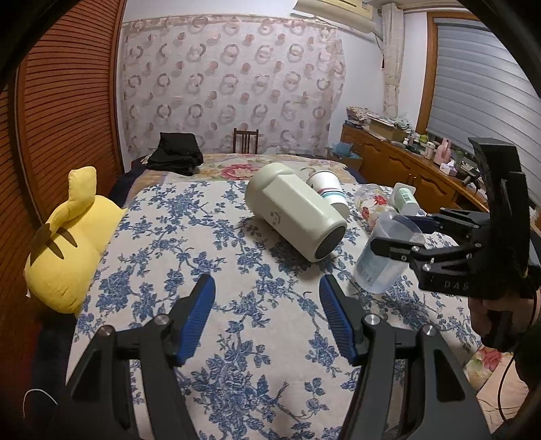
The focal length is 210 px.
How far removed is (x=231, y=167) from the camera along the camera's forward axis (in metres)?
1.217

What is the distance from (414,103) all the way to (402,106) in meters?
0.168

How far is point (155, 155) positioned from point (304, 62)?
166.8 cm

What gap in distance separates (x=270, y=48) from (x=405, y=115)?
1.504 metres

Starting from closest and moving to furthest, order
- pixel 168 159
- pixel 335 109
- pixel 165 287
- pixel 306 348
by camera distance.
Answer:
pixel 306 348 → pixel 165 287 → pixel 168 159 → pixel 335 109

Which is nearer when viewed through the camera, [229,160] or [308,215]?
[308,215]

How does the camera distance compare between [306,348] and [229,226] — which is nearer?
[306,348]

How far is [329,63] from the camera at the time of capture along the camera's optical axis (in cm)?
159.9

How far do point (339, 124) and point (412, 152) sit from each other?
37.91 inches

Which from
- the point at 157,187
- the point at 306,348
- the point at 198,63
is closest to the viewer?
the point at 306,348

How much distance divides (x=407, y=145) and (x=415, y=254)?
1.912 metres

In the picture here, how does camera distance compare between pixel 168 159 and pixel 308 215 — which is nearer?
pixel 308 215

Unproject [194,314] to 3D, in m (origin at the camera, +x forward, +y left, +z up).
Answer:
(0.084, 0.034, -0.041)

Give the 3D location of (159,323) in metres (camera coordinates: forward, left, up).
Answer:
(0.070, 0.045, -0.040)

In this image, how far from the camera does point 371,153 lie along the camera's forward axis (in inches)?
67.49

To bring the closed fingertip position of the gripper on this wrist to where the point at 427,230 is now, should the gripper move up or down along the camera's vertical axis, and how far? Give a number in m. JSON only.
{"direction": "up", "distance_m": 0.029}

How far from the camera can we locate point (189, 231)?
0.953 feet

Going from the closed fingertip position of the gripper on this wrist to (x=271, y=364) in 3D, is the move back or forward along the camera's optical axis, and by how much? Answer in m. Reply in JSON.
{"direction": "forward", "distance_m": 0.023}

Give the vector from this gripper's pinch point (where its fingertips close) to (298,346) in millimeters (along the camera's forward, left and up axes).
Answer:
(40, -28, -80)

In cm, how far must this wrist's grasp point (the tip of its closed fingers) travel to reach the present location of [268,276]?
11.3

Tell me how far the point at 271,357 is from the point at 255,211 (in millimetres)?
195

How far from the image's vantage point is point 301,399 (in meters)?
0.127

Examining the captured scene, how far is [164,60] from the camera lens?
50.61 inches

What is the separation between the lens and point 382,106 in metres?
1.793

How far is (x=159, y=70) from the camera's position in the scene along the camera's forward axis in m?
1.334

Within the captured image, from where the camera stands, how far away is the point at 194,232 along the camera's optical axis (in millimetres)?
290

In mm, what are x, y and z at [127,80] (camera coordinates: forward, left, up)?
(1279, 1362, 1390)
